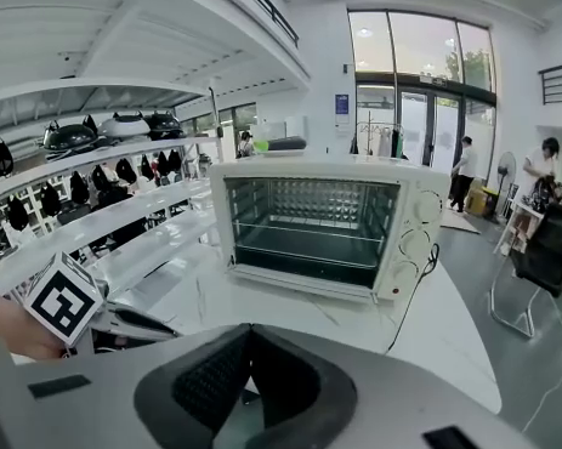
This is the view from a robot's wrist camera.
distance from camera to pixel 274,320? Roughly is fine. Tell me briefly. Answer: 13 in from the camera.
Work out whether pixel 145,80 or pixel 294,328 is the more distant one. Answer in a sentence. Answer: Pixel 145,80 is farther.
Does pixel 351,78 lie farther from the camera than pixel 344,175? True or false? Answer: True.
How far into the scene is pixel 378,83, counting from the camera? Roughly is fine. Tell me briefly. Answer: Approximately 128 in.
